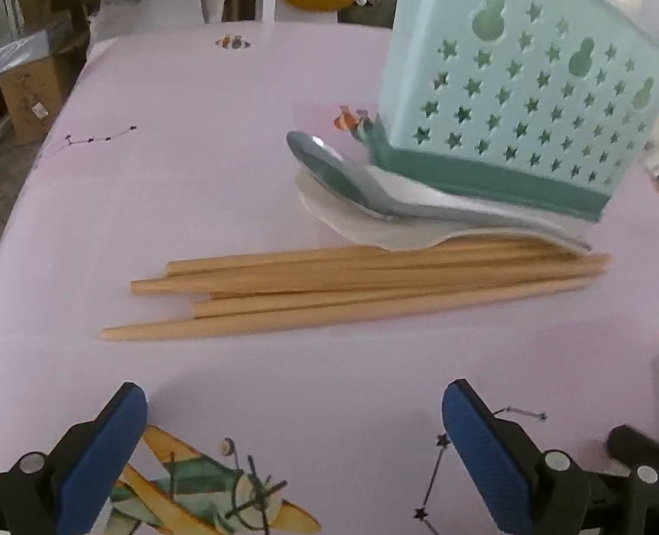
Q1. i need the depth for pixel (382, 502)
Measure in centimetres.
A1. About 10.0cm from the camera.

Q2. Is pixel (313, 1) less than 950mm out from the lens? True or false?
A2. false

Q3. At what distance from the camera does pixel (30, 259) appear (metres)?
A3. 0.134m, roughly.

